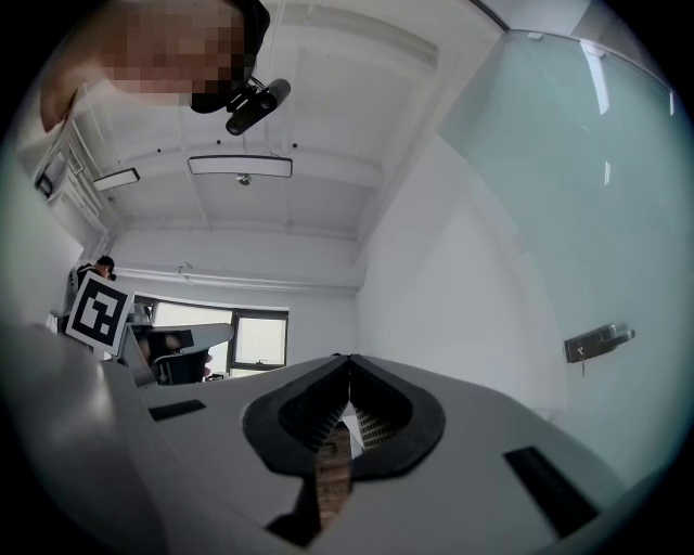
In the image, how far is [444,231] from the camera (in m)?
0.94

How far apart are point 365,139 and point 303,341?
284.8 centimetres

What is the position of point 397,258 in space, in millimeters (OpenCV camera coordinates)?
(453, -169, 1483)

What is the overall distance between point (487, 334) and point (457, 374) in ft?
1.01

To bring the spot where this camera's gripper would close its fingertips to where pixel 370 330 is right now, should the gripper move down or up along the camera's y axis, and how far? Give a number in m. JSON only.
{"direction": "down", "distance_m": 0.614}

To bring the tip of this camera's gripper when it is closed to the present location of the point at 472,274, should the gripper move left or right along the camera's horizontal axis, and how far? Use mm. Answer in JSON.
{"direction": "right", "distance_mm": 652}

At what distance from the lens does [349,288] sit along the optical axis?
241.9 centimetres

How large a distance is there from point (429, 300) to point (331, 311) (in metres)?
1.67

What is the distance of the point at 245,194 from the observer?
2188 mm

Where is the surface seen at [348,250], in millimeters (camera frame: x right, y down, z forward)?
(-1, -466, 2929)

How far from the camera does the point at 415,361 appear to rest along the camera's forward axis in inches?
43.71

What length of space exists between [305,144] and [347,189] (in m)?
0.88

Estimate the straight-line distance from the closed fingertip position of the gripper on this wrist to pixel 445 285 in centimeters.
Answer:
101.6

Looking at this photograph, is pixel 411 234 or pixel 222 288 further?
pixel 222 288

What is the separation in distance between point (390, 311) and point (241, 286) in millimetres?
2238

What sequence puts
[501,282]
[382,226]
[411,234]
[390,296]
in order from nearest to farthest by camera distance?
1. [501,282]
2. [411,234]
3. [390,296]
4. [382,226]

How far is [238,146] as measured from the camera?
5.027 ft

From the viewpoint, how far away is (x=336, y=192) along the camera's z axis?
236.3 cm

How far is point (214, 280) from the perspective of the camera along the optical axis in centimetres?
202.9

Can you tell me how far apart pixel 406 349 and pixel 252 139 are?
286.2cm

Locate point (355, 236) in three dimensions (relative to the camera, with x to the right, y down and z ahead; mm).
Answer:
(123, -763, 3075)

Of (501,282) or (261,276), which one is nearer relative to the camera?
(501,282)

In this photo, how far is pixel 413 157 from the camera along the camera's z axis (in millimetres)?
1438

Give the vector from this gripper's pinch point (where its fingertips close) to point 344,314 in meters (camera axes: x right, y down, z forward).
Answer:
(-0.061, 0.536, 2.373)

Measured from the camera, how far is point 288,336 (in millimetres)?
2187

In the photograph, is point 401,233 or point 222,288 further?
point 222,288

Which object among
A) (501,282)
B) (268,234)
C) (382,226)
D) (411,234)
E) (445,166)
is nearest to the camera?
(501,282)
